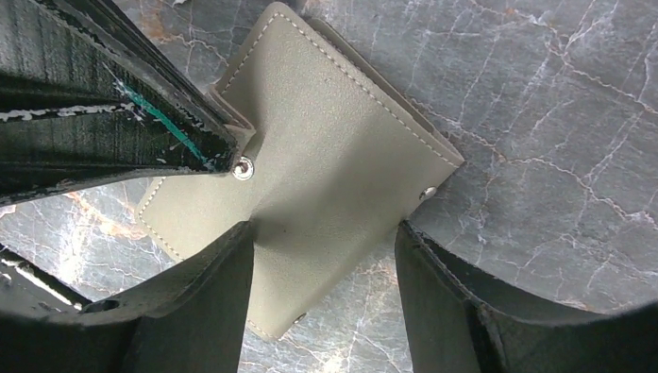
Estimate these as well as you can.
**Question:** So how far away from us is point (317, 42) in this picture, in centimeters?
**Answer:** 12.6 cm

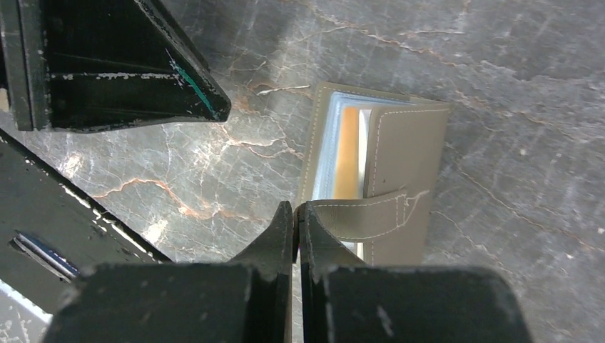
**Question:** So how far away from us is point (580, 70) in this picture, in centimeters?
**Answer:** 17.6 cm

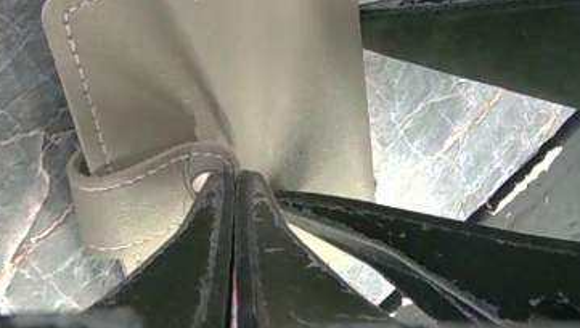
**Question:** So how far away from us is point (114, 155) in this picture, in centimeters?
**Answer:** 14.0 cm

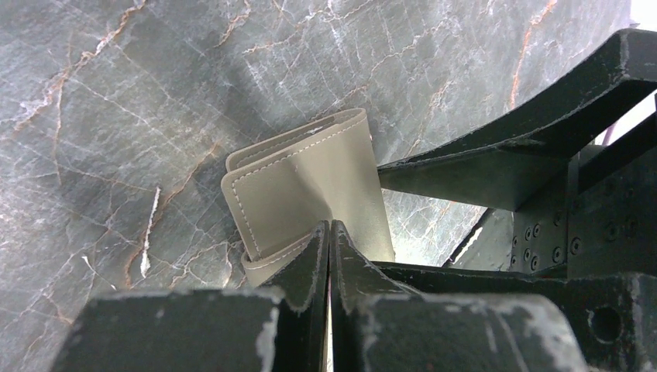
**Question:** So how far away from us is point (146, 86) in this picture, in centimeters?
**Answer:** 11.4 cm

